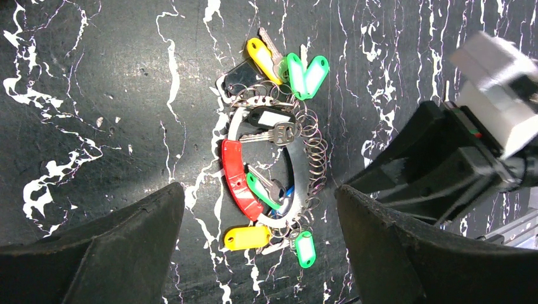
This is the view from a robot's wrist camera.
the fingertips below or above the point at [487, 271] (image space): above
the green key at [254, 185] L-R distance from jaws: left: 6 mm
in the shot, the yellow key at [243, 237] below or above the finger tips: below
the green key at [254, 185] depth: 253 mm
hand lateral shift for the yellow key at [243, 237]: left: 17 mm
